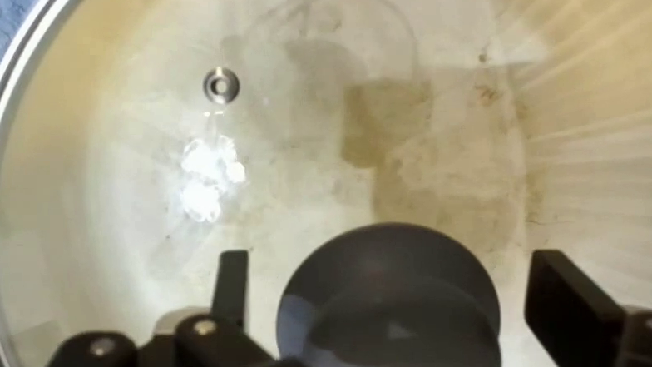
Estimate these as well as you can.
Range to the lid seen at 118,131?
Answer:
239mm
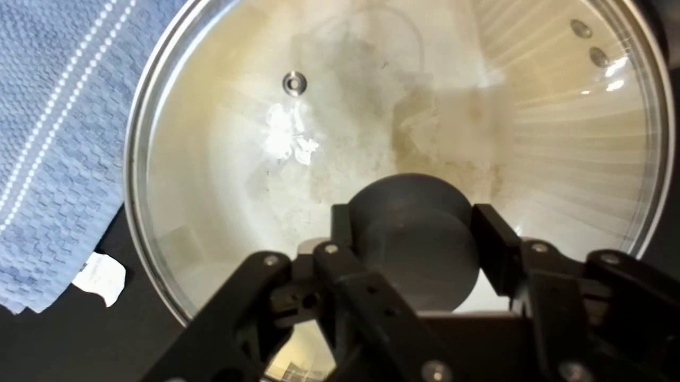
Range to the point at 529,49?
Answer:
221mm
